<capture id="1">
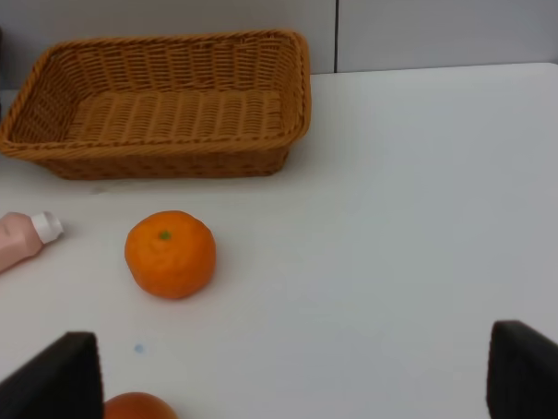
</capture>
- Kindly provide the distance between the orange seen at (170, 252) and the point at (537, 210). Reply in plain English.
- I'd say 12.9 inches.
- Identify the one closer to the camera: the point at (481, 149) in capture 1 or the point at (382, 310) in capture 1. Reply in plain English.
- The point at (382, 310) in capture 1, I think.
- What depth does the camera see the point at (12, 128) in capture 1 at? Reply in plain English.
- Looks like 20.6 inches.
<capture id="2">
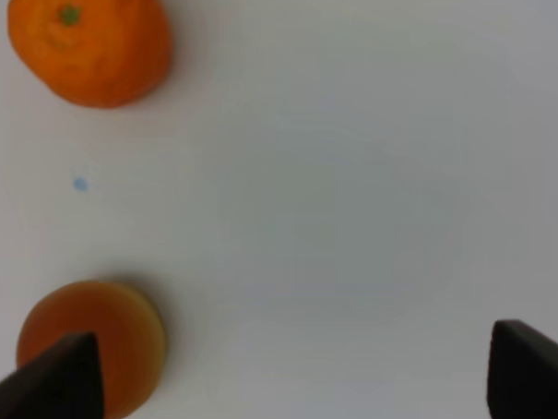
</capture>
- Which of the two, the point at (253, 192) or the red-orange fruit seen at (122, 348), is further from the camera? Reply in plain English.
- The point at (253, 192), I'd say.
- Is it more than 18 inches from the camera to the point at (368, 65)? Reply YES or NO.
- NO.
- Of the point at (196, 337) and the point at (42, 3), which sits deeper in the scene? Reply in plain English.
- The point at (196, 337) sits farther back.
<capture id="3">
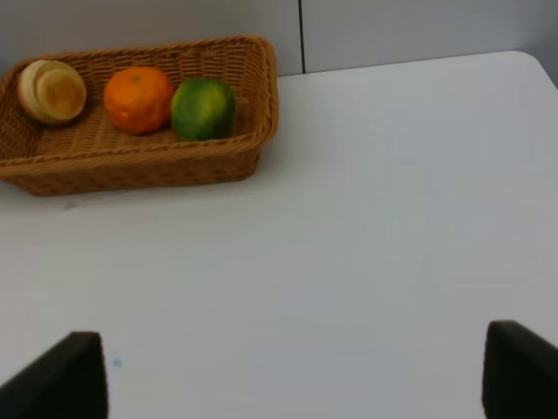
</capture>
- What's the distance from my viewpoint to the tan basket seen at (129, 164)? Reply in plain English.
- 19.7 inches from the camera.
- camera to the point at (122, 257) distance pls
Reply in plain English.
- It's roughly 19.8 inches from the lens.
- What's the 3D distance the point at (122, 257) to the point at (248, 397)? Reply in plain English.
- The distance is about 7.2 inches.
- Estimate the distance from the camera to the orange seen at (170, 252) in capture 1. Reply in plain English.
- Around 16.5 inches.
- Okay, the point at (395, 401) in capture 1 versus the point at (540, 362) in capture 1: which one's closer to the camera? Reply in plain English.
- That would be the point at (540, 362) in capture 1.
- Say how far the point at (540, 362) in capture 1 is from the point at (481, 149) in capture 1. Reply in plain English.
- approx 20.0 inches
